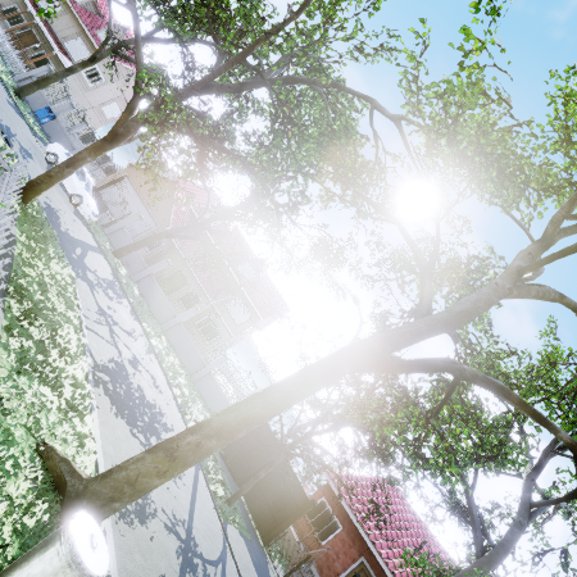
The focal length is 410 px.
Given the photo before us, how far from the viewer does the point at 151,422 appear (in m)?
13.2

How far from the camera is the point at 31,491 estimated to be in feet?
19.5

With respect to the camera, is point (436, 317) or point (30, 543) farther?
point (436, 317)

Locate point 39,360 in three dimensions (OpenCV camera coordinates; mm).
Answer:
(-4678, 1345, 8273)

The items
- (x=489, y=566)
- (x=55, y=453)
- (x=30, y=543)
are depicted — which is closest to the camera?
(x=30, y=543)

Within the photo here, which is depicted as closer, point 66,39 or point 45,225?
point 45,225

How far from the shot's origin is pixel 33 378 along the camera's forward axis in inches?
301

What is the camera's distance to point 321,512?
22.8 meters

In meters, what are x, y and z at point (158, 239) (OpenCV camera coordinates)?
(-7.66, -3.01, 25.12)

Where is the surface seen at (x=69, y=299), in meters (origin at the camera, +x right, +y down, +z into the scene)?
(-6.22, 0.28, 12.39)

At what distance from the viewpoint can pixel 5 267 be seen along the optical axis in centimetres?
931

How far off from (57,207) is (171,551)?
1511 centimetres

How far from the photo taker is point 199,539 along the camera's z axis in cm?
1122

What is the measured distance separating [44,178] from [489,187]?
45.1ft

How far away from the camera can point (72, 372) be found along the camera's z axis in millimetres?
9405

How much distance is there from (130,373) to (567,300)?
12.8m

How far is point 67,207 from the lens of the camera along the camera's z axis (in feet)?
68.4

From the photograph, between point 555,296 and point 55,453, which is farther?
point 555,296

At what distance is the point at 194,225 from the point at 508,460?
66.9 ft

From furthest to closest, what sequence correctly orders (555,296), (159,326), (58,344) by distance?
(159,326) > (58,344) > (555,296)

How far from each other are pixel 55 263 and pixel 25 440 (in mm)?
8192

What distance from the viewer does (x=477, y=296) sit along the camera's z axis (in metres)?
7.33

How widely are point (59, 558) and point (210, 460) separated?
532 inches
